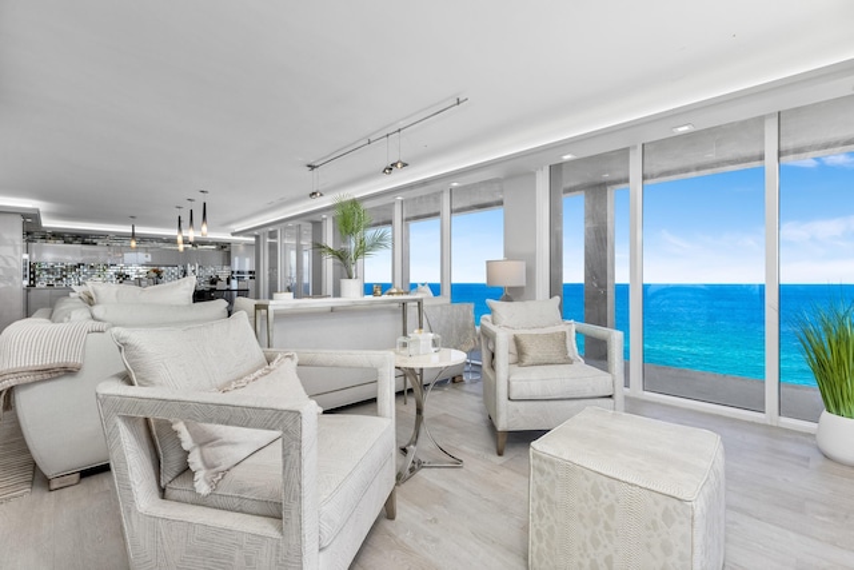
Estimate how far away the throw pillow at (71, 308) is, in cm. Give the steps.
Edge pixels: (50, 317), (90, 313)
True span ≈ 24.6 cm
Apparent span = √((90 - 50)² + (317 - 313)²) = 40 px
Focal length ≈ 380 px
Depth = focal length · true span / apparent span = 380 · 24.6 / 40 = 233.7 cm
